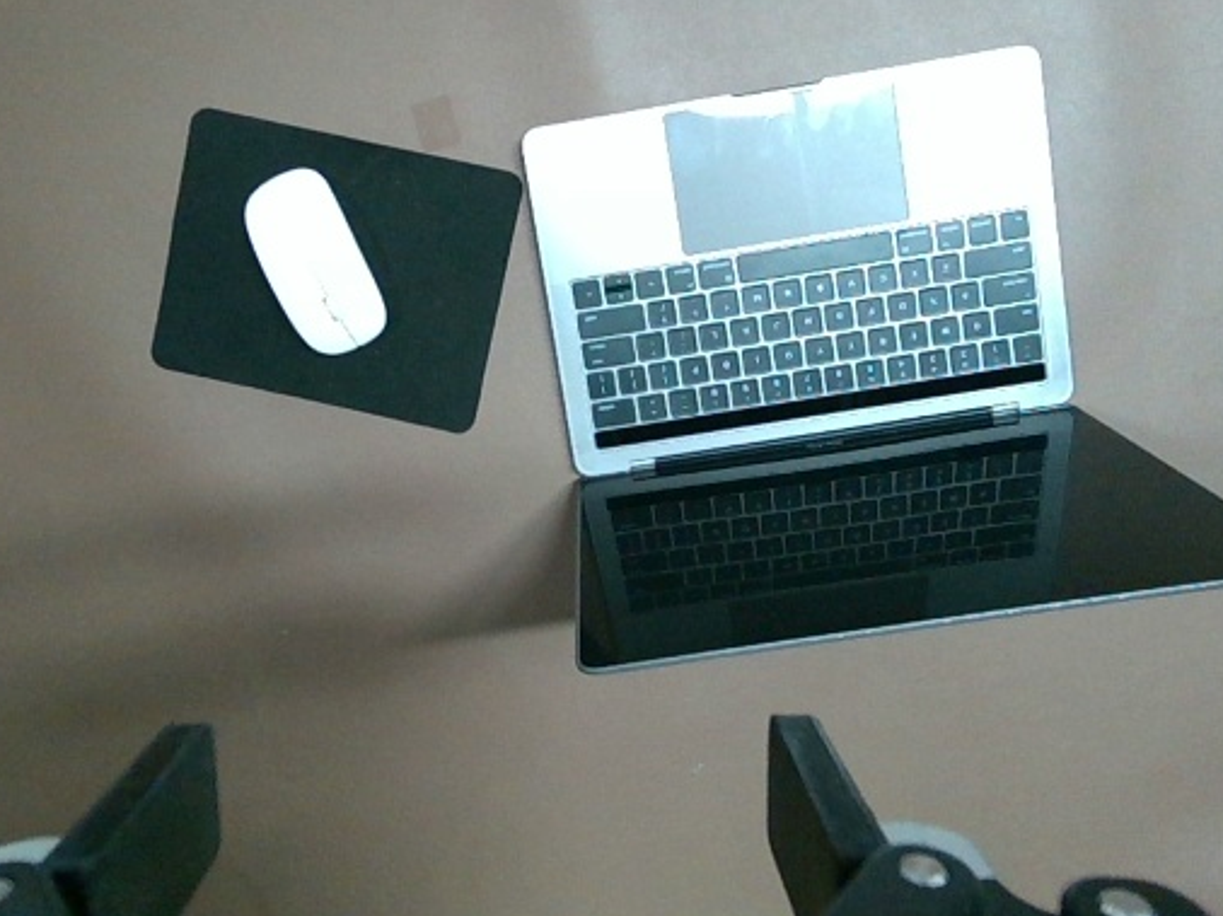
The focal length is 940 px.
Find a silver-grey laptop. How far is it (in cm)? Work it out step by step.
Location: (786, 267)
Edges: (549, 308), (1055, 226)
Size in the image = sqrt((1055 - 549)**2 + (308 - 226)**2) = 513 px
Physical size ~ 30.1 cm
Depth = focal length * physical size / size in the image = 940 * 30.1 / 513 = 55.2 cm
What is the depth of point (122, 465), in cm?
59.0
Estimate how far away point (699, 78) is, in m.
0.548
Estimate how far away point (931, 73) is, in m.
0.539
